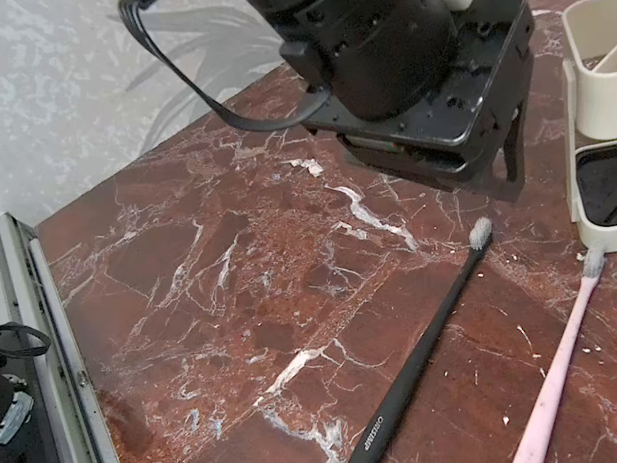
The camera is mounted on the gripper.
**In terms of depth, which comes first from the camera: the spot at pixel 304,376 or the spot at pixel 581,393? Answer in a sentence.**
Checking the spot at pixel 304,376 against the spot at pixel 581,393, the one with less depth is the spot at pixel 581,393.

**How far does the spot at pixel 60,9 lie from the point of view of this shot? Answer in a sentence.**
The distance between the lens and the spot at pixel 60,9 is 618 mm.

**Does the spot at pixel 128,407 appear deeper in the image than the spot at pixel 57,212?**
No.

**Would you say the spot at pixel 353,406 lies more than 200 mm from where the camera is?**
Yes.

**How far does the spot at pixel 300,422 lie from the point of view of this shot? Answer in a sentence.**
The spot at pixel 300,422 is at a depth of 292 mm.

